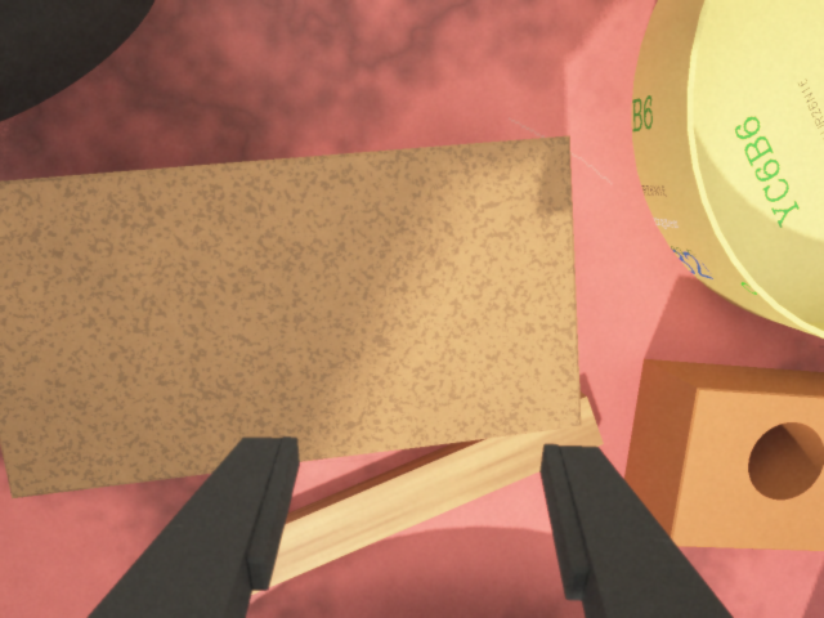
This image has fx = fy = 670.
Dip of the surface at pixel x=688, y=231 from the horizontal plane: 88 deg
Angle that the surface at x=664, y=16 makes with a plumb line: 2 deg
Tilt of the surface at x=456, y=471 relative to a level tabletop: 0 deg
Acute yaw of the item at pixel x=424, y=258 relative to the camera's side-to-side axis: 5 deg
